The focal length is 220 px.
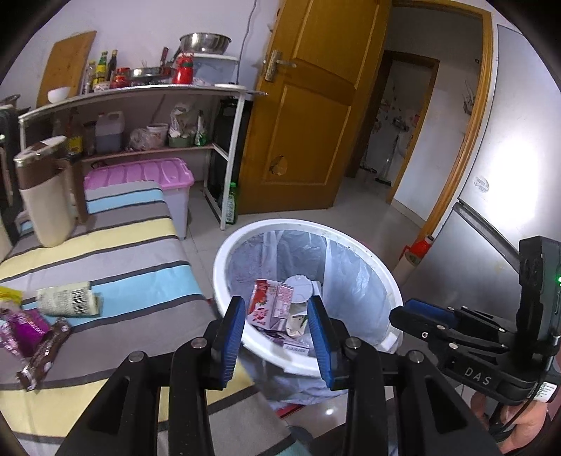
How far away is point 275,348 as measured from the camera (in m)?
0.167

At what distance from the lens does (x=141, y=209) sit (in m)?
0.285

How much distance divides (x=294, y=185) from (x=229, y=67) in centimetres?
83.8

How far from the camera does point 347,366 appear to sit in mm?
69

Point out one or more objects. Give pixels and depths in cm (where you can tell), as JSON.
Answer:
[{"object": "purple packet", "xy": [25, 328]}, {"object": "dark brown wrapper", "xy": [44, 351]}, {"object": "barcode", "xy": [68, 298]}, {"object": "white bin", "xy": [368, 253], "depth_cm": 31.7}, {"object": "striped tabletop", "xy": [116, 253], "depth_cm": 20.7}]

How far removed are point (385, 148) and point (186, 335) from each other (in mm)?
3678

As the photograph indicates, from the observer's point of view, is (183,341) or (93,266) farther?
(93,266)

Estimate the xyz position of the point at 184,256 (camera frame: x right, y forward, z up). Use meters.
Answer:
(-0.112, 0.241, -0.014)

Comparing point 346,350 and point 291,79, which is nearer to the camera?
point 346,350

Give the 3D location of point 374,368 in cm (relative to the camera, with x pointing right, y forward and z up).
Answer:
(3.4, 6.2, -4.4)

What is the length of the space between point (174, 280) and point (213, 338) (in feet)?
0.491

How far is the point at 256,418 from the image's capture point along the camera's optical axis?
0.121m

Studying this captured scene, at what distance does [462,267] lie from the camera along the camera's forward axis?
0.478 metres

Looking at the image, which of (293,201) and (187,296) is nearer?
(187,296)

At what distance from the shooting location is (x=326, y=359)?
75 millimetres

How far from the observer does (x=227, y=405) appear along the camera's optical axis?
124 mm

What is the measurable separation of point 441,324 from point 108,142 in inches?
50.53

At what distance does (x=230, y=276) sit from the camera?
25.7cm
